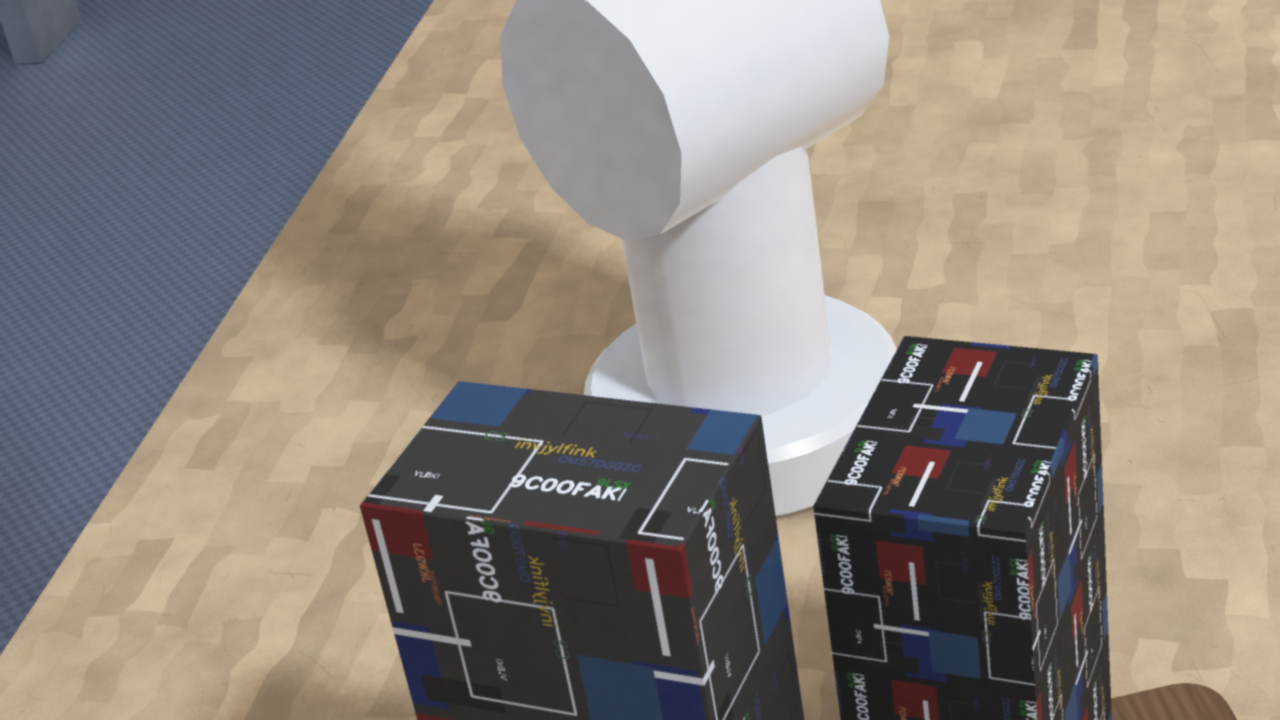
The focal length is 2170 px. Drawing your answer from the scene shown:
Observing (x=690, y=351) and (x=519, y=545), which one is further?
(x=690, y=351)

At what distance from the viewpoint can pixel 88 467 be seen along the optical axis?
2286 millimetres

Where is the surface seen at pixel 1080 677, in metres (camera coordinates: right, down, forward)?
(0.145, 0.104, 0.713)

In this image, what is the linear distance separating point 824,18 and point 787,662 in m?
0.278

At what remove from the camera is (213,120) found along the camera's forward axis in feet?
9.738

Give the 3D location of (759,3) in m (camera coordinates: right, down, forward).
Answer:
(0.045, -0.135, 0.823)

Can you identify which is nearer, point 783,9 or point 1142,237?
point 783,9

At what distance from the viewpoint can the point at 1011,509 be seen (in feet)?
2.062

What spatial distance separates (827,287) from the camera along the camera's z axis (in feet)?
3.467

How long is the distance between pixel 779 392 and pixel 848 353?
0.159 ft

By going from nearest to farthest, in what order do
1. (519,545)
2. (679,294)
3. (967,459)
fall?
(519,545) → (967,459) → (679,294)

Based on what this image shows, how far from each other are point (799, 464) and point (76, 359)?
1.737m

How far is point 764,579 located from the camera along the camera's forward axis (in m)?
0.651

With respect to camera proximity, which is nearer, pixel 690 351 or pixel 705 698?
pixel 705 698

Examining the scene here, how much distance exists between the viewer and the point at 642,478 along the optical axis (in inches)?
24.24

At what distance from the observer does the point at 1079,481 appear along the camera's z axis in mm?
682

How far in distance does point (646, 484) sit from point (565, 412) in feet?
0.157

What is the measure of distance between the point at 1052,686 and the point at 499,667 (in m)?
0.173

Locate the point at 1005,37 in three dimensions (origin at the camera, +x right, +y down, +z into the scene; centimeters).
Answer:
(21.2, -18.7, 125.9)

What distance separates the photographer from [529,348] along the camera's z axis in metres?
1.050

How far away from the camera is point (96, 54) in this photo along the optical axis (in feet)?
10.578

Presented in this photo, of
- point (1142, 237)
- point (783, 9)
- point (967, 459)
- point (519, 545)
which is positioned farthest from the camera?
point (1142, 237)

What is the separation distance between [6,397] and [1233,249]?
5.633 feet
